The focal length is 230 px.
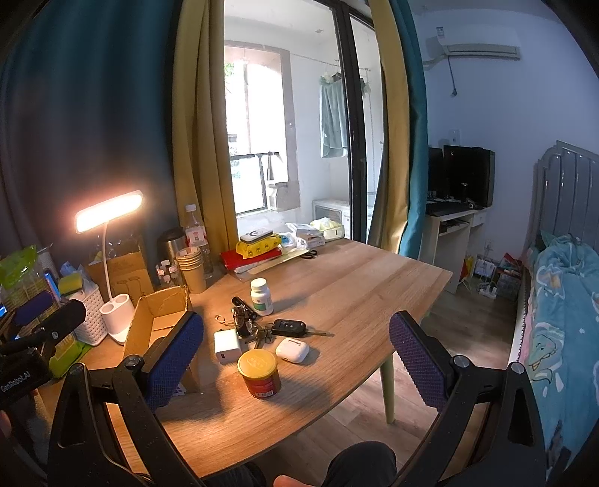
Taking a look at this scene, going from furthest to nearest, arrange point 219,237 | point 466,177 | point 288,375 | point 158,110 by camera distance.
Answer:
point 466,177, point 219,237, point 158,110, point 288,375

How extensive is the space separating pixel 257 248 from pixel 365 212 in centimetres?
86.9

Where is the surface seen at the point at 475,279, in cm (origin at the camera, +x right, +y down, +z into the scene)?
(164.2, 31.7, 162.8)

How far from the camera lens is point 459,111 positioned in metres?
1.39

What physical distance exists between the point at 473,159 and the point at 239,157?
7.198 feet

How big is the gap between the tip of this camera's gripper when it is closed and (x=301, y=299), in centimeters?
42.2

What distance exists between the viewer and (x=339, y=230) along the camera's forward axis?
85.5 cm

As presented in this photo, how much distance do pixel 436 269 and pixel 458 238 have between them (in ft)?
3.64

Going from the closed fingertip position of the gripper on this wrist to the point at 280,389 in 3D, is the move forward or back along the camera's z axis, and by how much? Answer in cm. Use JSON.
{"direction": "forward", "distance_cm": 18.0}

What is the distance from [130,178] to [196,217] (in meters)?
0.23

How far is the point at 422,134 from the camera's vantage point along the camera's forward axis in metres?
0.97

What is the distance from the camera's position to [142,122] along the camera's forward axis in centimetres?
46.5

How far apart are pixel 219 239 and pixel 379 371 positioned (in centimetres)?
98.7

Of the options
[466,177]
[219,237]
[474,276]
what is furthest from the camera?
[474,276]

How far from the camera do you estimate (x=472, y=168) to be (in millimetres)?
1314

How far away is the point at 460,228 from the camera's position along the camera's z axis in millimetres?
1264

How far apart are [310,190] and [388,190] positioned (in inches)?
62.88

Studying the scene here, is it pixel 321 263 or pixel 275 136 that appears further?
pixel 275 136

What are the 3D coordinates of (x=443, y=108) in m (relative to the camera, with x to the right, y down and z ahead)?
(1.329, -1.232, 1.503)

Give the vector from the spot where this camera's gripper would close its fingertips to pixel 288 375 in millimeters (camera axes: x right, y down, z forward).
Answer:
(-14, 177, 207)

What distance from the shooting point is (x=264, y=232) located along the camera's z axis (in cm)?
71.8

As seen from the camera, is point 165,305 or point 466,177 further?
point 466,177

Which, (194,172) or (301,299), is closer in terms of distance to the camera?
(301,299)

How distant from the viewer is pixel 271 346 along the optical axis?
40.3 cm

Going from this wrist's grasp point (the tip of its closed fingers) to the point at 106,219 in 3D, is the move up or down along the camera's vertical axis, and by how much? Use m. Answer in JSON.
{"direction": "up", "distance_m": 0.083}

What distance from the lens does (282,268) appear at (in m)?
0.70

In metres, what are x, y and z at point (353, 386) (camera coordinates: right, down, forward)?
(0.089, 0.217, 0.300)
